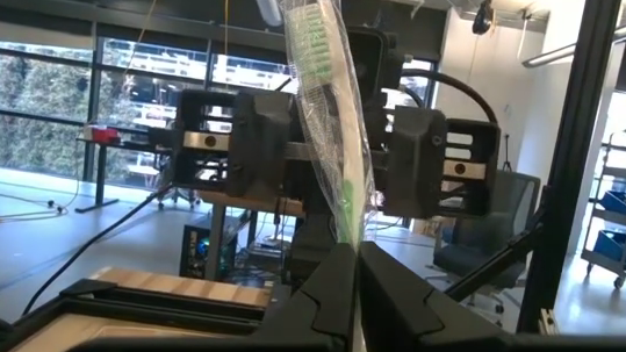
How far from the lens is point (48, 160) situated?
14.387 feet

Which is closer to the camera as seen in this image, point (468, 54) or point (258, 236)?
point (258, 236)

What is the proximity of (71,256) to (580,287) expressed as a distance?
4.48 meters

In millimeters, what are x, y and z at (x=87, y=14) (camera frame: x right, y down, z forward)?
(-2550, -1829, 4346)

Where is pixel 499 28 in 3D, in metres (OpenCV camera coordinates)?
(2.034, -1.603, 4.050)

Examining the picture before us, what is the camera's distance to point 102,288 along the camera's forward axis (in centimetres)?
62.4

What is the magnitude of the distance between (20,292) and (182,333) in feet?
7.42

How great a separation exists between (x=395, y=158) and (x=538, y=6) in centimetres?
483.7

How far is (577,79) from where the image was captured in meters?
0.55

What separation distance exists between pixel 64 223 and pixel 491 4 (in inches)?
190.87

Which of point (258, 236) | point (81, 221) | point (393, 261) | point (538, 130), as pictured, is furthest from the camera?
point (538, 130)

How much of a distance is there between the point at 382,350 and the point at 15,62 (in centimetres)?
560.8

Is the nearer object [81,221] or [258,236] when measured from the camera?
[258,236]

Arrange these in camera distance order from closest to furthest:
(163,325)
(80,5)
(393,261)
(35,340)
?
(393,261)
(35,340)
(163,325)
(80,5)

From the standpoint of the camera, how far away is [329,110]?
11.2 centimetres

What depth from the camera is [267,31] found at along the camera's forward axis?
4.38m

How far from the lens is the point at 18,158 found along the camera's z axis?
438.5cm

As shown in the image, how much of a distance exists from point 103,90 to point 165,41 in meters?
0.90

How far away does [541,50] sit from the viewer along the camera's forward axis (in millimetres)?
4010

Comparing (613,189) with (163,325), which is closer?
(163,325)

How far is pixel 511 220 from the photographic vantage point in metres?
2.54

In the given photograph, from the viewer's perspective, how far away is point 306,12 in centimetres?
11.7

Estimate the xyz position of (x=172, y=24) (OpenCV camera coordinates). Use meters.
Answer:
(-1.602, -1.724, 4.368)
